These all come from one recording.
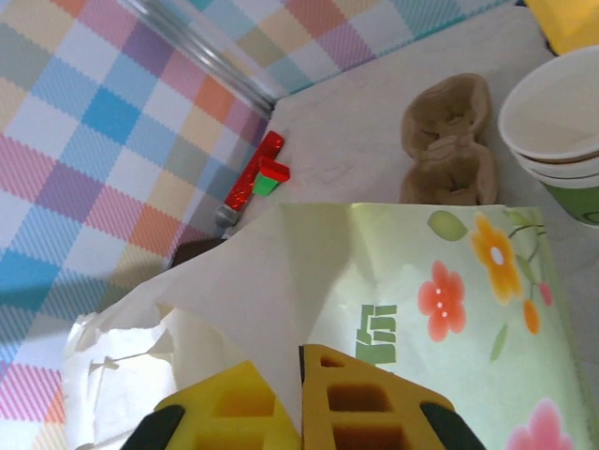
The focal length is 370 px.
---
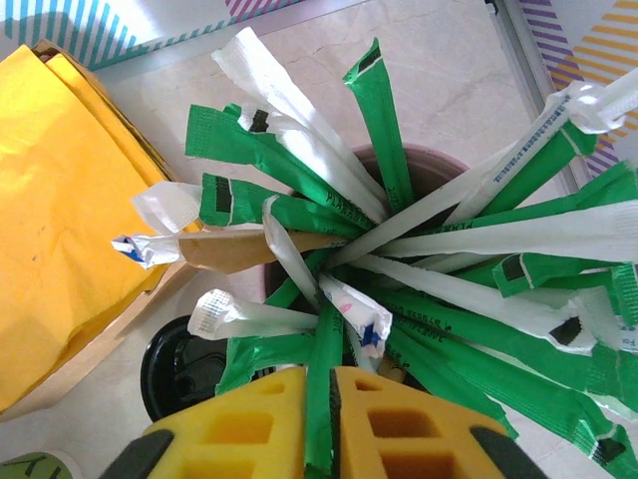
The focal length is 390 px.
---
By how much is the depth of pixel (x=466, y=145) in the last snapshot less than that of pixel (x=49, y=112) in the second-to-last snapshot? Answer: 34.2 cm.
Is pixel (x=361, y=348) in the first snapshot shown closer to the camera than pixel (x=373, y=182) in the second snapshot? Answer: Yes.
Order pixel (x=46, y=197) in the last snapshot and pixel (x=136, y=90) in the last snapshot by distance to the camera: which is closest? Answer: Pixel (x=46, y=197) in the last snapshot.
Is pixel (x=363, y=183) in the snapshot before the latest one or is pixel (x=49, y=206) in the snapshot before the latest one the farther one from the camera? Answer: Pixel (x=49, y=206) in the snapshot before the latest one.
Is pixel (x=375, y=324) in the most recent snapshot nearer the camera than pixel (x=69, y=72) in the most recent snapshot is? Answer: Yes.
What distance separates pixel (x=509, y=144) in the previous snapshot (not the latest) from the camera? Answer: Approximately 26.2 cm.
